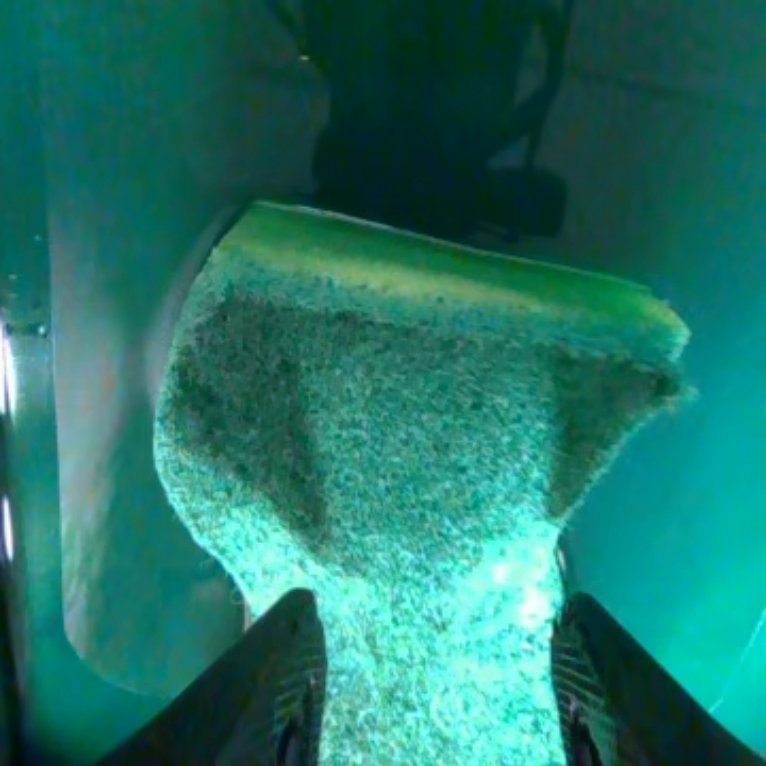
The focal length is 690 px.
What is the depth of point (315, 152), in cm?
10.1
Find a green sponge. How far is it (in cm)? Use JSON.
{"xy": [418, 379], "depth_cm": 9.2}
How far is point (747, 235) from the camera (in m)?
0.110
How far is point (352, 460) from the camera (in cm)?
9.5
